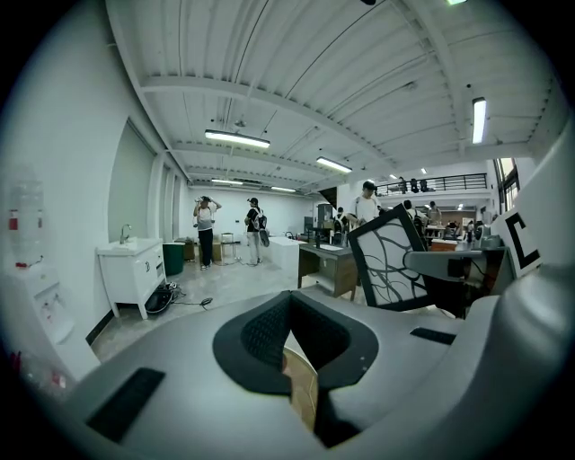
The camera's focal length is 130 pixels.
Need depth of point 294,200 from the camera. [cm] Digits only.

559.0

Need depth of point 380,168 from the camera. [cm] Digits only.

344.7

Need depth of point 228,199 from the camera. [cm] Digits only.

513.9

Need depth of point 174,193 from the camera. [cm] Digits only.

359.0

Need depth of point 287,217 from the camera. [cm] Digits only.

555.8

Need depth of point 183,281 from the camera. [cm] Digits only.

197.4

